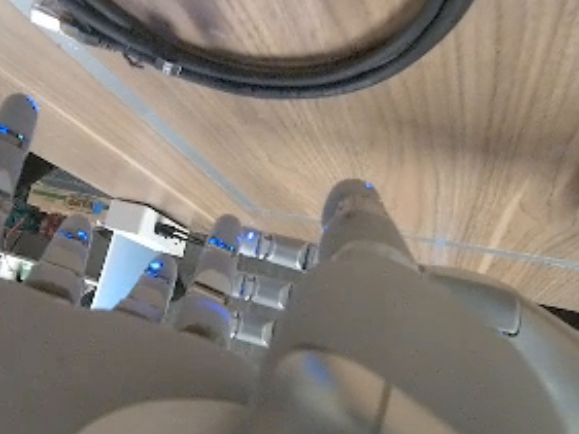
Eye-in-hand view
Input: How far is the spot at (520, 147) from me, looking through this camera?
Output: I'd estimate 28.8 cm.
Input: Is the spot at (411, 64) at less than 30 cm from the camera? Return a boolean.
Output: true
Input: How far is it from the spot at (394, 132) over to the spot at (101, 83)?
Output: It comes to 20.6 cm.
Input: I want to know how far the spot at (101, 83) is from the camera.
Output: Close to 31.7 cm.
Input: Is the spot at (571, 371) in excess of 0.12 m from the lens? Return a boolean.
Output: true
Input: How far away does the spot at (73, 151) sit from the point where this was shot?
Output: It's about 51.8 cm away.
